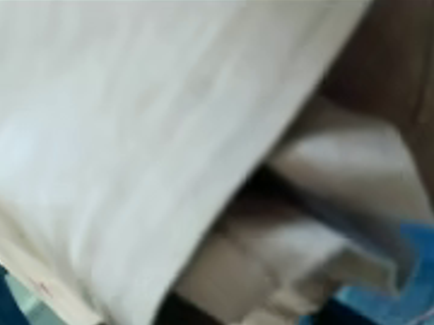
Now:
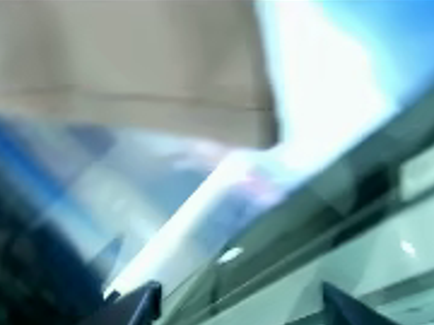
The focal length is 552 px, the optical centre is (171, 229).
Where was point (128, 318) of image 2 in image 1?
on the gripper
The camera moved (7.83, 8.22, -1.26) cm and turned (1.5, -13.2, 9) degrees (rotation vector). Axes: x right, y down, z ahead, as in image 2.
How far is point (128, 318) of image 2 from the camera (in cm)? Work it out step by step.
Match in image 1: it moves with the camera, so can't triangulate
Estimated depth ~ 13.6 cm
